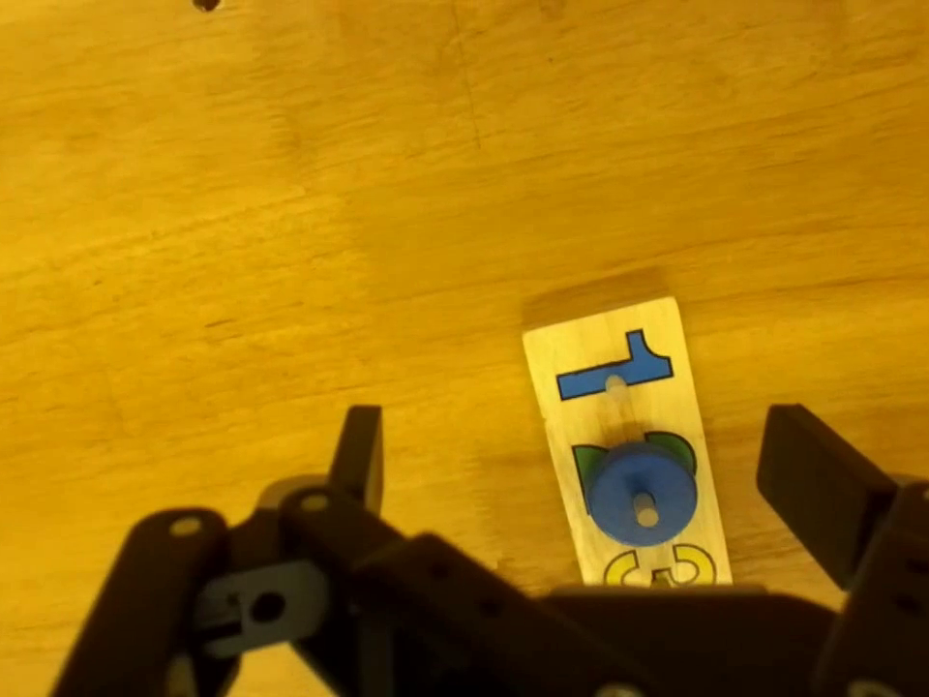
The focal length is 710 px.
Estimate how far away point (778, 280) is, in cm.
23.9
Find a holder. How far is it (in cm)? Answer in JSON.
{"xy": [570, 341], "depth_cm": 24.6}
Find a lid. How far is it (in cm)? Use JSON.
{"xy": [618, 495], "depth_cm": 24.6}
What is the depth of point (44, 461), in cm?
28.7
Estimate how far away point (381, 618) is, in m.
0.09
